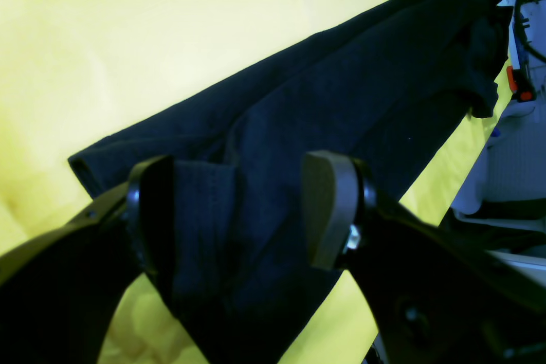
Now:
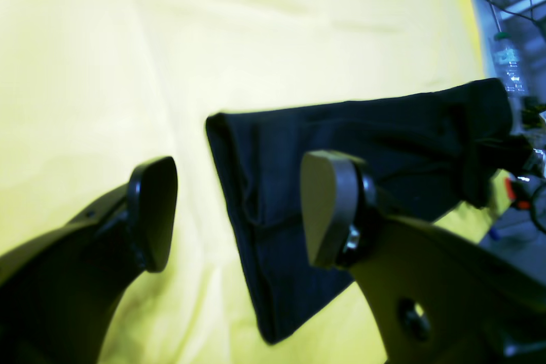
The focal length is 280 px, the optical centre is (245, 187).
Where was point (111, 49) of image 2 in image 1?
out of view
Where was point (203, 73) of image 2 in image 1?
[53, 81]
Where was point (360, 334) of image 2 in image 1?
[350, 321]
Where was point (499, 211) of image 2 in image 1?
[500, 112]
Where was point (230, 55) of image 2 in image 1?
[93, 31]
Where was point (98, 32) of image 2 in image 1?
out of view
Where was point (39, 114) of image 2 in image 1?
out of view
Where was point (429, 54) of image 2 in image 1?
out of view
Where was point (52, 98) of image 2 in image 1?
out of view
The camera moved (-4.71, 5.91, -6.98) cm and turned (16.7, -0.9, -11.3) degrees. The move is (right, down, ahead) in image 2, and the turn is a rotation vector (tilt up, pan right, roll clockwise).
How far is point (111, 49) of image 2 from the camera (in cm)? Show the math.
Match in image 1: out of view, so can't triangulate
Depth ≈ 17.4 cm
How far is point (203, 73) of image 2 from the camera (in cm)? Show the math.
Match in image 1: (53, 81)
Lens distortion: small
With the camera's turn undone = (53, 81) rotated by (-16.7, 0.9, 11.3) degrees = (89, 136)
Parallax in x = 89 - 203 = -114 px
Pixels from centre = 89 - 245 = -156 px
Depth = (focal length * move right - pixels from centre * move ahead) / parallax = (280 * (-4.71) - (-156) * (-6.98)) / (-114) = (-1318.8 - 1088.88) / (-114) = -2407.68 / (-114) = 21.1 cm
